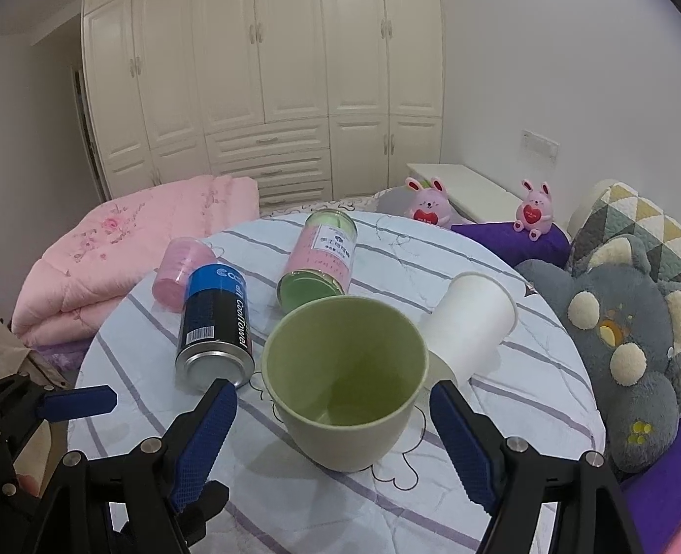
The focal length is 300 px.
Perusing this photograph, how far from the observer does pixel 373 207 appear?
1.374m

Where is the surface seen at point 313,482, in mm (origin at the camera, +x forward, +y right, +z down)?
(166, -17, 134)

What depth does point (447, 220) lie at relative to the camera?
67.5 centimetres

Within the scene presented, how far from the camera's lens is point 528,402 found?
0.202m

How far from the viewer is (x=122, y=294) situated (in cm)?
70.8

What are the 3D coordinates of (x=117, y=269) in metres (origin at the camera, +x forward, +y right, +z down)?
(0.696, -0.630, -0.036)

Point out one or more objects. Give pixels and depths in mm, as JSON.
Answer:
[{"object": "tabletop", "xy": [337, 510], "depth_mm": 149}, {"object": "blue can", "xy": [216, 328], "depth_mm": 213}, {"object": "table", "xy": [337, 535], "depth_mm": 135}, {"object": "white cup", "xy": [472, 323], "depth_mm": 210}, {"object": "green cup", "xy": [344, 387], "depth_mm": 199}]

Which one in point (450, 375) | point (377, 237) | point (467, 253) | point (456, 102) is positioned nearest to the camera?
point (450, 375)

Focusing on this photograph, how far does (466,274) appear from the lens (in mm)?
244

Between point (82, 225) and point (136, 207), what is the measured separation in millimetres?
268

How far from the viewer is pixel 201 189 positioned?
122.6 centimetres

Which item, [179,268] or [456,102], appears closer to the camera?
[179,268]

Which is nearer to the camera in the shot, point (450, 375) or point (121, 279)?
point (450, 375)

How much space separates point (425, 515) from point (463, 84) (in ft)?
6.588

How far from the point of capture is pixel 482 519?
0.132 m

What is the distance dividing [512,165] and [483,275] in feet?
4.577

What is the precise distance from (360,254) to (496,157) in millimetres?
1430

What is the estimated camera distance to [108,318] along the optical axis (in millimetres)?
309
